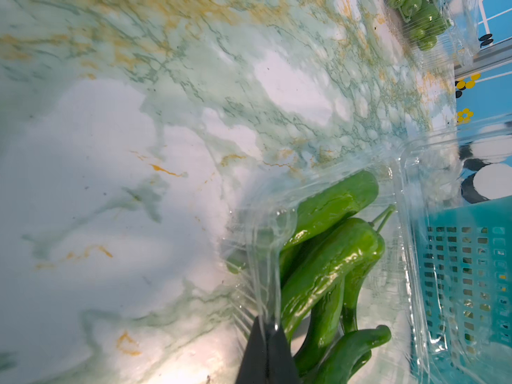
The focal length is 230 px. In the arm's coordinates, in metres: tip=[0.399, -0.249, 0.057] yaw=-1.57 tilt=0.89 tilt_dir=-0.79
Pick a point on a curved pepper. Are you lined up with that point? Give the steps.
Curved pepper: at (356, 342)
Where the gripper would land if lowered vertically: (212, 302)
Gap right in the image ≈ 0.072 m
Gap up in the image ≈ -0.026 m
Image right, in the arm's axes = (cos(yaw), sin(yaw)) = (cos(-1.57), sin(-1.57)) = (0.001, -1.000)
Image up, in the arm's axes = (-sin(yaw), cos(yaw)) = (1.000, 0.001)
Move = gap right * image right + gap up * image up = 0.072 * (0.001, -1.000) + (-0.026) * (1.000, 0.001) = (-0.026, -0.072) m
New position = tip + move = (0.399, -0.249) + (-0.026, -0.072) = (0.373, -0.321) m
Distance to move = sqrt((-0.026)^2 + (-0.072)^2) = 0.077 m
Lined up (within 0.02 m)? 0.077 >= 0.02, so no
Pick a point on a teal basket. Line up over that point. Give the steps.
Teal basket: at (477, 260)
Where the gripper would land if lowered vertically: (212, 302)
Gap right in the image ≈ 0.271 m
Gap up in the image ≈ 0.002 m
Image right, in the arm's axes = (cos(yaw), sin(yaw)) = (cos(-1.57), sin(-1.57)) = (0.001, -1.000)
Image up, in the arm's axes = (-sin(yaw), cos(yaw)) = (1.000, 0.001)
Move = gap right * image right + gap up * image up = 0.271 * (0.001, -1.000) + 0.002 * (1.000, 0.001) = (0.002, -0.271) m
New position = tip + move = (0.399, -0.249) + (0.002, -0.271) = (0.401, -0.520) m
Distance to move = sqrt(0.002^2 + (-0.271)^2) = 0.271 m
Lined up before the move (within 0.02 m)? 0.271 >= 0.02, so no
